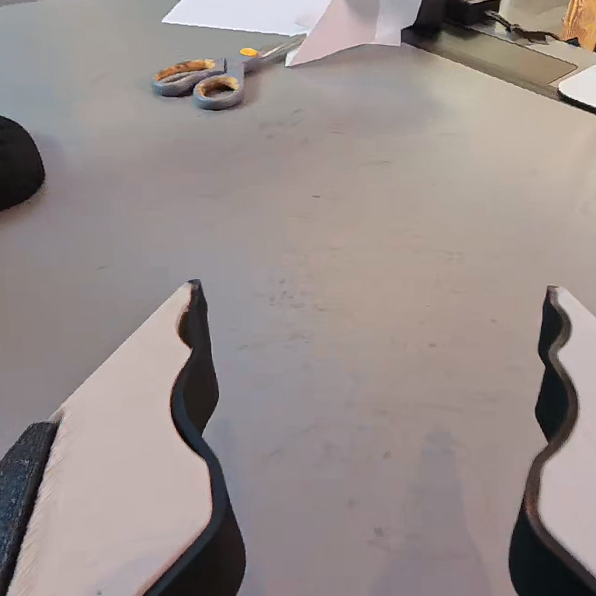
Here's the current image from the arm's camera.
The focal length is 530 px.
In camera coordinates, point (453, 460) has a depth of 23.5 cm.
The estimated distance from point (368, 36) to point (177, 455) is 63.8 cm.
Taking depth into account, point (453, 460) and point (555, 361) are 15.6 cm apart.
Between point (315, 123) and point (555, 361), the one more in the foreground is point (555, 361).
